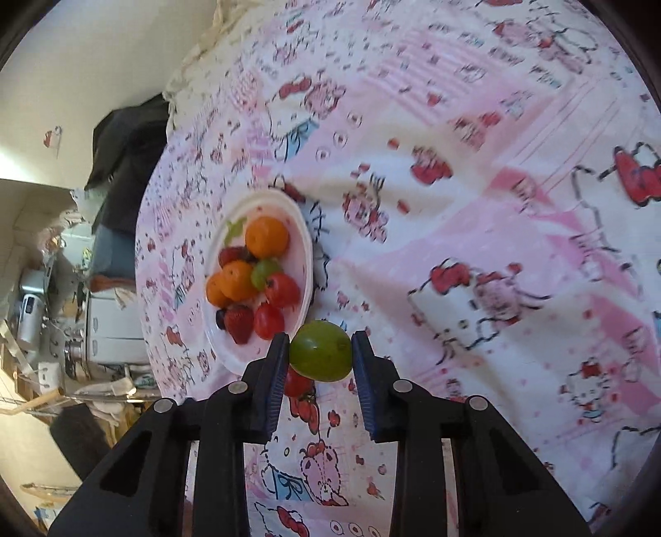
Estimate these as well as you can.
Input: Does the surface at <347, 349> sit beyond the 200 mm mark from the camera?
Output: no
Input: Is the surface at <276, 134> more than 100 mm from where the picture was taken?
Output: yes
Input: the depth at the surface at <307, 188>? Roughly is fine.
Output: 215 mm
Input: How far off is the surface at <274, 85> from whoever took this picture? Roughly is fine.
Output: 286 mm
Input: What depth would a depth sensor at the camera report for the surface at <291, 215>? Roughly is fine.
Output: 231 mm
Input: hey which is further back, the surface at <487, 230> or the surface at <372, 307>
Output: the surface at <372, 307>
